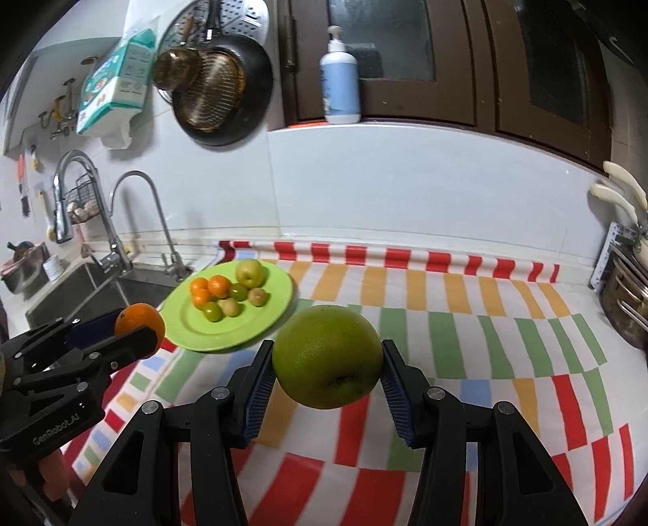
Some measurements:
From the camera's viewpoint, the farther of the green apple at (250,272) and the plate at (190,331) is the green apple.
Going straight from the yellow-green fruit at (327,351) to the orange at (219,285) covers 32.0 centimeters.
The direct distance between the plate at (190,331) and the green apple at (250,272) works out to 13.2 centimeters.
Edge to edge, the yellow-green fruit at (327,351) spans 4.6 centimeters.
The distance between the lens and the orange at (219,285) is 36.3 centimeters.
